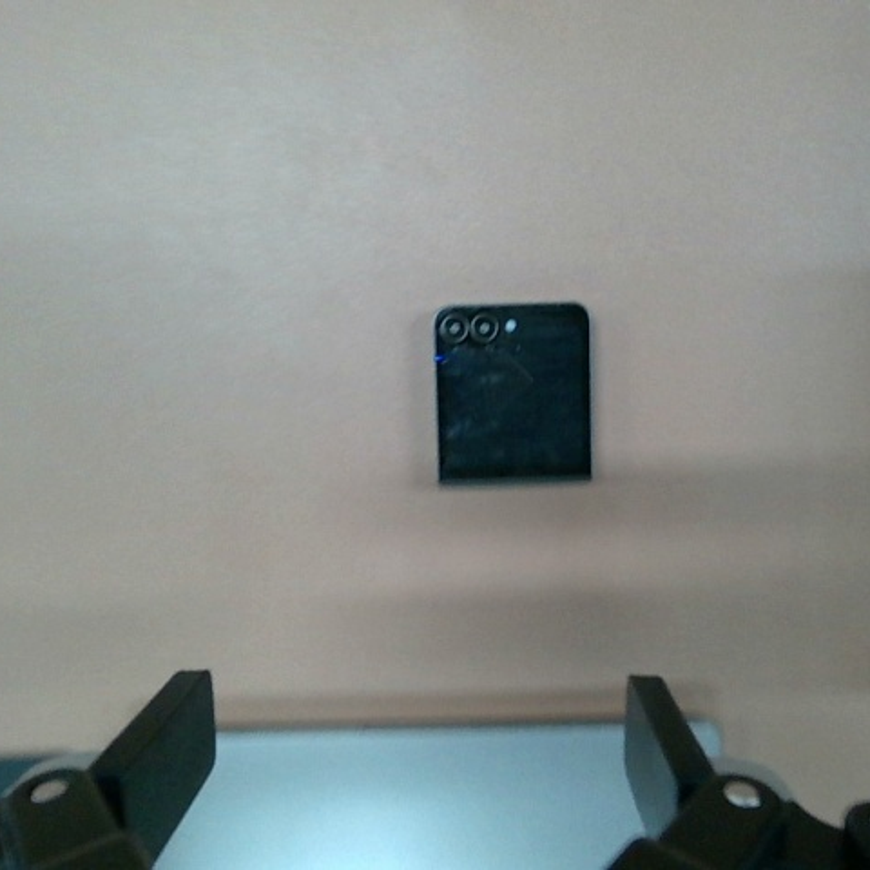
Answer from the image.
How far ahead, along the approach direction, is the black phone near <513, 379> from the gripper fingers? Measure in inches. Round it. Answer: 7 inches
Is the black phone near <513, 379> to the gripper's left or to its right? Answer: right
